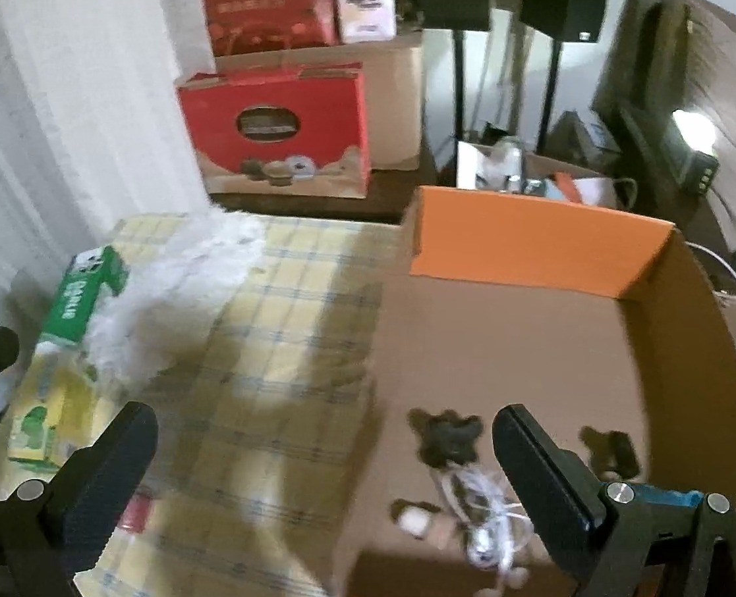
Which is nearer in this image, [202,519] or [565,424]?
[202,519]

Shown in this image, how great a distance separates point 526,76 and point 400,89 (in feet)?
1.626

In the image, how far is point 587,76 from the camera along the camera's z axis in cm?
85.3

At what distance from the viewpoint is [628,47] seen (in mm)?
715

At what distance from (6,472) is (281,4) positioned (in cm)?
73.8

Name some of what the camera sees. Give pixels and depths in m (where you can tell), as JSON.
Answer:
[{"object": "carton", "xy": [72, 370], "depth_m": 0.262}, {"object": "duster", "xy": [165, 298], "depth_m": 0.293}, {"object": "cluttered box", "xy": [553, 180], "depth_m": 0.711}, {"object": "open orange box", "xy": [527, 245], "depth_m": 0.323}, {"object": "white cable", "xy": [487, 528]}]

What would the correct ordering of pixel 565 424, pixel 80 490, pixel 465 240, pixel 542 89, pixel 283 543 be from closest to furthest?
pixel 80 490, pixel 283 543, pixel 565 424, pixel 465 240, pixel 542 89

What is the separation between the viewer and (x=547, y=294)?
350 mm

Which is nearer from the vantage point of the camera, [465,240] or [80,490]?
[80,490]

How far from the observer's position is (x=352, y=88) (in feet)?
1.850

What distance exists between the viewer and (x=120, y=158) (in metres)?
0.434

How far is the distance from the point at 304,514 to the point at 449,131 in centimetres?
103.1

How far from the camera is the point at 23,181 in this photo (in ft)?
1.130

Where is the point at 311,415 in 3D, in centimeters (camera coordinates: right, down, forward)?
(-4.0, 8.6, 28.7)

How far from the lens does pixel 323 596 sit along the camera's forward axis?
20.1 cm

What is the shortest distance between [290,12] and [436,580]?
29.34 inches

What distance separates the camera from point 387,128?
71.0cm

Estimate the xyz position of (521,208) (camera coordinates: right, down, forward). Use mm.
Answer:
(122, -70, 299)
